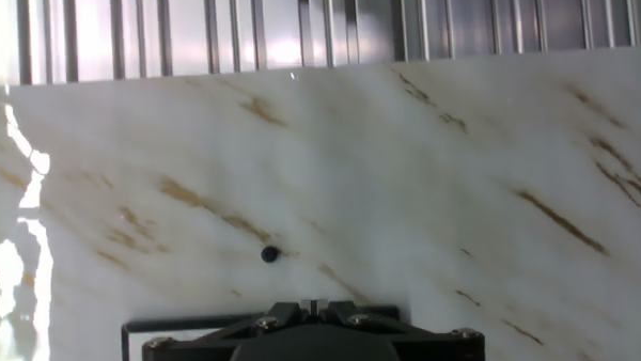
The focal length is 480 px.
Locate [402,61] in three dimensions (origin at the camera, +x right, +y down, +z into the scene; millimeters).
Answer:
(70, -102, 411)

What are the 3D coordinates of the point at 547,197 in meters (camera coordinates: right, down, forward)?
(0.190, 0.014, 0.404)

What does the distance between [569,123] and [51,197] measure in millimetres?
437

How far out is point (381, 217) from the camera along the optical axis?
1.319 feet

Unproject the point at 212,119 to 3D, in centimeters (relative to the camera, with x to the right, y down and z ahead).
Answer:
(-9.1, -5.2, 40.5)

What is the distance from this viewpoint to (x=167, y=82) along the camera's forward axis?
406 mm

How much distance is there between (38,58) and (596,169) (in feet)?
1.57

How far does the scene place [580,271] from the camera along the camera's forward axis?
1.319ft

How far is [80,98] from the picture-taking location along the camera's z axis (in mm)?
406

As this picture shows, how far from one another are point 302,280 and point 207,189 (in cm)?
10.9

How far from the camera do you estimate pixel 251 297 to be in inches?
15.72

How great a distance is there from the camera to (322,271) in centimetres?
40.0

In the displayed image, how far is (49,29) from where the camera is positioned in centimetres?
41.0

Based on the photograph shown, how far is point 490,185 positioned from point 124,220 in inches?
12.05

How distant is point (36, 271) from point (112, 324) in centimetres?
7.6

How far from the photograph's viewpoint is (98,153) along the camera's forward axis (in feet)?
1.32

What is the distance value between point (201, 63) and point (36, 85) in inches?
5.42

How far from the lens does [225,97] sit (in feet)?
1.33
